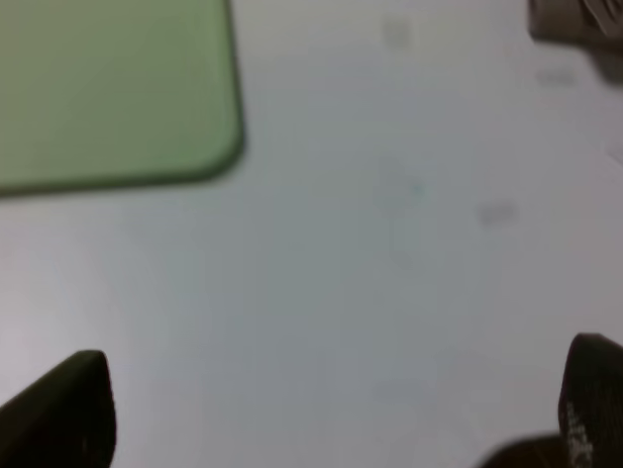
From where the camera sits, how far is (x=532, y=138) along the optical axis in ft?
1.315

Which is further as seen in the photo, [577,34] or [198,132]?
[577,34]

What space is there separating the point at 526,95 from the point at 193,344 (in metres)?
0.272

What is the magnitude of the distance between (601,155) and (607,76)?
0.218ft

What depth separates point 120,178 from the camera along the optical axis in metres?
0.356

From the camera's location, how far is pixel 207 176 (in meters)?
0.367

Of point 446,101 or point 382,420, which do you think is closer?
point 382,420

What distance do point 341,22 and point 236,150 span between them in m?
0.127

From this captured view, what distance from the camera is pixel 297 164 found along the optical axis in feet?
1.235

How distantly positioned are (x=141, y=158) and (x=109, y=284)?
79 millimetres

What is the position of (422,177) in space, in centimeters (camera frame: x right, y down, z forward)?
(6.8, -3.5, 37.7)

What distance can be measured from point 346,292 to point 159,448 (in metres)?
0.126

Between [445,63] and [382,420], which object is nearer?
[382,420]

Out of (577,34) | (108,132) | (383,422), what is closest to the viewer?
(383,422)

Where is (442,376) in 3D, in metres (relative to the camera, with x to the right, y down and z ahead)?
(0.070, 0.076, 0.331)

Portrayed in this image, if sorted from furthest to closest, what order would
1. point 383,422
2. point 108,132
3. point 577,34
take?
point 577,34
point 108,132
point 383,422

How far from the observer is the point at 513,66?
42.5 centimetres

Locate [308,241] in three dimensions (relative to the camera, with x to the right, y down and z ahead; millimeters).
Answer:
(-2, 4, 356)

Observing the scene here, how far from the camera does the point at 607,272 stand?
36.7 cm

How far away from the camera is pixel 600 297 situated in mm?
361

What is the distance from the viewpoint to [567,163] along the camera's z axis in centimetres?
39.6

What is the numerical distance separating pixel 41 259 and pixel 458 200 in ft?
0.792

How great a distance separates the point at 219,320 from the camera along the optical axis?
33.0 centimetres
